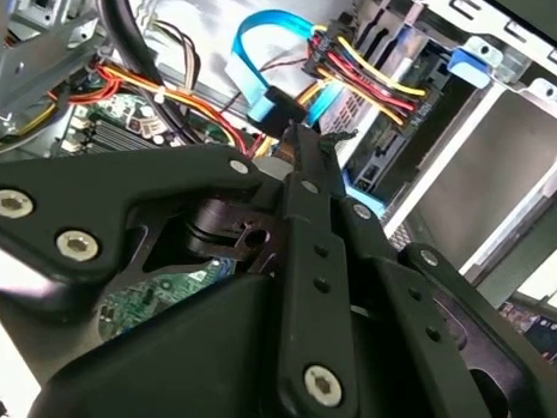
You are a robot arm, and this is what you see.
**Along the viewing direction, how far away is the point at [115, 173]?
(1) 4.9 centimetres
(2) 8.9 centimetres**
2

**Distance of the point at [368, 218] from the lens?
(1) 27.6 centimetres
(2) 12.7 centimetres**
2

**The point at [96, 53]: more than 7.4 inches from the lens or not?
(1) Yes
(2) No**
1

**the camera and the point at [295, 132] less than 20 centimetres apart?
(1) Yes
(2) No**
1

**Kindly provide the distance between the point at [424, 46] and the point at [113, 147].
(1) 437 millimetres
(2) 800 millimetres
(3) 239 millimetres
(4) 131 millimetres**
3

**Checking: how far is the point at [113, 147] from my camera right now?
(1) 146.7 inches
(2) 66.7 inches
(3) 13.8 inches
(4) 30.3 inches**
3

